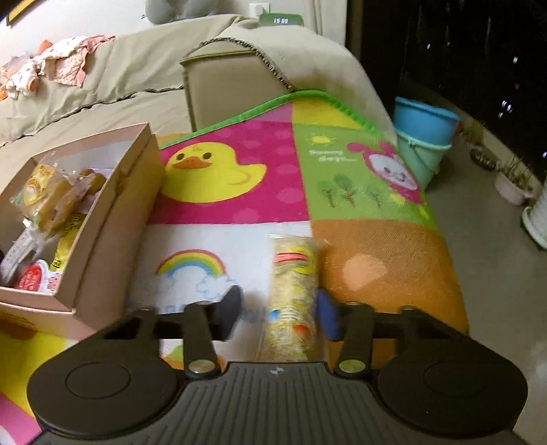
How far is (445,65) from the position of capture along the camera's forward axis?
179.0 centimetres

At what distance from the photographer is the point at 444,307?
15.8cm

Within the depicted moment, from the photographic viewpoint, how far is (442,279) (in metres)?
0.180

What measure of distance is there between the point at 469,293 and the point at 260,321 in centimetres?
96.3

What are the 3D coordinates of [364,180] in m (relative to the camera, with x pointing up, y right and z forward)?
(0.051, 0.092, 0.256)

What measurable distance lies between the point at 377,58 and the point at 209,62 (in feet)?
1.856

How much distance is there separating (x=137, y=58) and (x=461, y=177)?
5.826 ft

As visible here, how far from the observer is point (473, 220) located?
0.999m

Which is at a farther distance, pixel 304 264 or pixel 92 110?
pixel 92 110

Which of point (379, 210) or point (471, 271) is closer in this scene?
point (379, 210)

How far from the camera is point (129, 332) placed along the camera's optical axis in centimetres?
7.2

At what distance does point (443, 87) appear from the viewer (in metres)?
1.948

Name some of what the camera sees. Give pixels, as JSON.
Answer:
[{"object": "long clear snack packet", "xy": [294, 294]}]

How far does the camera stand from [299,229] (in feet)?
0.687

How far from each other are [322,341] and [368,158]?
0.766 ft

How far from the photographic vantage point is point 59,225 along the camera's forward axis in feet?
0.551

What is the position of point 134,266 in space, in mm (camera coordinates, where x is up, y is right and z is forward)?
(-30, -117, 185)

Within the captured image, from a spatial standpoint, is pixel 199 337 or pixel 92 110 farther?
pixel 92 110
